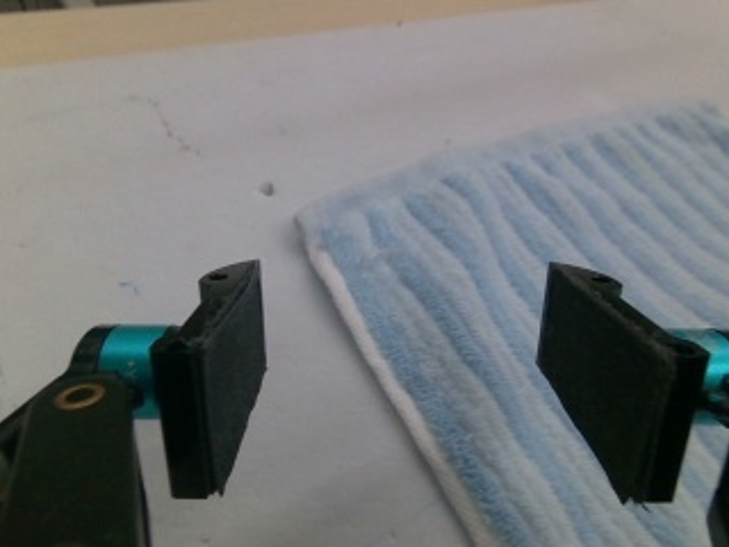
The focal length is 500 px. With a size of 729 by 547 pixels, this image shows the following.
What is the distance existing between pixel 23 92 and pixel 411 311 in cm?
16.6

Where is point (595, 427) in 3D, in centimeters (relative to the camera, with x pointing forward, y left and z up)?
(8.3, -3.9, -2.6)

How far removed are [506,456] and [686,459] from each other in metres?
0.057

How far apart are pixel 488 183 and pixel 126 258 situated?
0.457 feet

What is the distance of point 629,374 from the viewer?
0.076m

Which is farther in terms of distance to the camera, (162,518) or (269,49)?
(269,49)

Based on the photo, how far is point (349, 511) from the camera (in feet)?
0.394

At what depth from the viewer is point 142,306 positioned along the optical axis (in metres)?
0.141

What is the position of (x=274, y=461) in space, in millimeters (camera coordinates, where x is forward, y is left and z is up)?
(123, 23, -47)

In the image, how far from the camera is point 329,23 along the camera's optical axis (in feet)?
0.843

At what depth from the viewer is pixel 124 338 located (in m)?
0.077

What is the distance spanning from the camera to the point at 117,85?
0.195m

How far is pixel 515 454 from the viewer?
138 millimetres

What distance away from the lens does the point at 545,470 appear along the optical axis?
136mm

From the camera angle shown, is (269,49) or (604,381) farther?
(269,49)

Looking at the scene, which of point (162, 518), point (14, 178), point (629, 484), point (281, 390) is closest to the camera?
point (629, 484)

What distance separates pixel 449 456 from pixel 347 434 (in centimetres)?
2.8

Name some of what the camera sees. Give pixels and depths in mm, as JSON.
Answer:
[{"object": "towel", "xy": [577, 229], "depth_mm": 199}]
